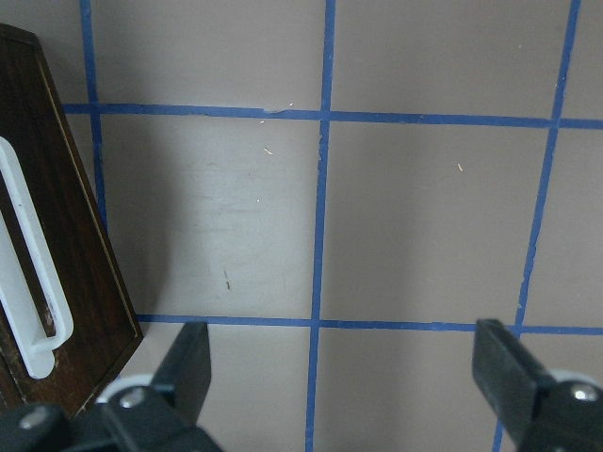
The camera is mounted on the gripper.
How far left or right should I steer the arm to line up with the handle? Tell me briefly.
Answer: 21.7cm to the left, more or less.
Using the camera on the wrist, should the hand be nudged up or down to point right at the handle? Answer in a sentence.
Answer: Nudge it down.
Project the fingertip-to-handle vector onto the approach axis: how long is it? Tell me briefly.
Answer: Approximately 14.7cm.
